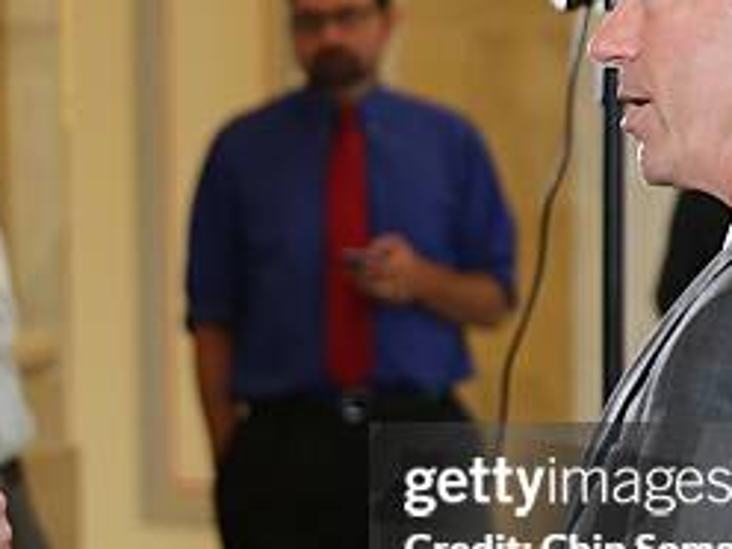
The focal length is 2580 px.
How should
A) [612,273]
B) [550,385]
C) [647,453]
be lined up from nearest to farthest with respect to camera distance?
[647,453]
[612,273]
[550,385]

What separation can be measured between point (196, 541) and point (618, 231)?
462cm

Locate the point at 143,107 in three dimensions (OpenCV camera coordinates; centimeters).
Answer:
(-63, -47, 729)

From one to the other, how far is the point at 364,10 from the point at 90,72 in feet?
6.03

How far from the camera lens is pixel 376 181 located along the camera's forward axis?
221 inches

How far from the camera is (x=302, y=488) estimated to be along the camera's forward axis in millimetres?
5254

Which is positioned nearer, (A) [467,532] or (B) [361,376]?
(A) [467,532]

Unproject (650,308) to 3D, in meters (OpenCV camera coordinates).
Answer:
(0.46, 0.06, 4.24)

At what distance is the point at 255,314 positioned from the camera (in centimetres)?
553

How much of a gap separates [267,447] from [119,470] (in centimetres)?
212

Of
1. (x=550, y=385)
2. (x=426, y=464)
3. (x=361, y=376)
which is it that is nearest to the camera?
(x=426, y=464)

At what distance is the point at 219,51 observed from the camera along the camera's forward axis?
23.8 feet

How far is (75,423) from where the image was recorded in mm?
7352

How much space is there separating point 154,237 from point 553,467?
17.5 feet

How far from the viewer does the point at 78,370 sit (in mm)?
7347

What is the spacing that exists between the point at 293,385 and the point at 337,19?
0.81 metres

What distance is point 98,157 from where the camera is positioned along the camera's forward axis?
730 centimetres

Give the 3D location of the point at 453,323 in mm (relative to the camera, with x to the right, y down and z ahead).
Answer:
(183, 103, 5466)

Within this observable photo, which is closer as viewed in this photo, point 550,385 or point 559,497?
point 559,497

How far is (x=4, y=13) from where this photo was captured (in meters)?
5.27

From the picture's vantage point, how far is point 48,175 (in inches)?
213

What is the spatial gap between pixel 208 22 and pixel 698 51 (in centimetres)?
550

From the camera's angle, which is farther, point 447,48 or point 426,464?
point 447,48
